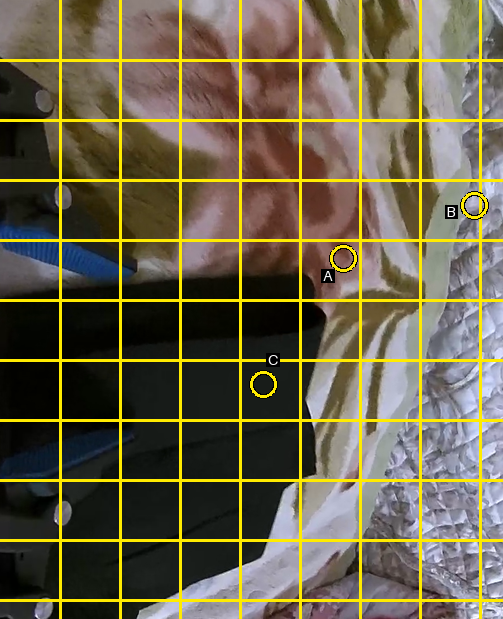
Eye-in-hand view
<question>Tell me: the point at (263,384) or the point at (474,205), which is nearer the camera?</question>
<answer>point at (263,384)</answer>
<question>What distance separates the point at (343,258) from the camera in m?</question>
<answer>0.210</answer>
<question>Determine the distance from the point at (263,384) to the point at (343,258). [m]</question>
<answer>0.105</answer>
